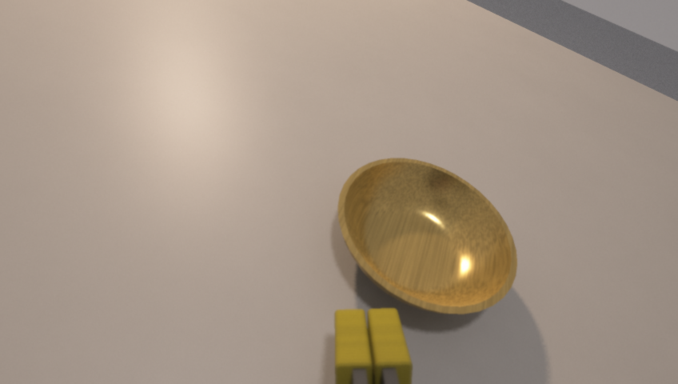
Operator: Lateral offset, tool tip to the bowl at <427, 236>, in centimetres? Digits only. Count right as positive.
Robot: 4
Operator: Sideways move to line up with the spot at <485, 302>, please. Measure in centimetres. Digits only. Count right as positive.
Robot: 5
Operator: Hey, is the spot at <557, 114> within 67 cm of your fingertips right now? Reply YES or NO.
Robot: YES
Operator: For alignment with the spot at <45, 181>, how much vertical motion in the tool frame does the gripper need, in centimetres? Digits only. Positive means up.
Robot: 4
Operator: In this picture, the spot at <45, 181> is left of the gripper or right?
Robot: left
Operator: How far away along the pointing direction is the bowl from the gripper fingertips, in centimetres? Digits only.
Robot: 7
